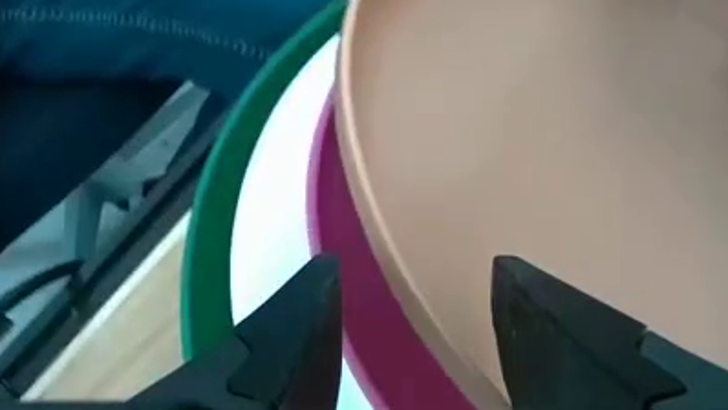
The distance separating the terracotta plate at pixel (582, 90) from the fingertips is 4.6 inches.
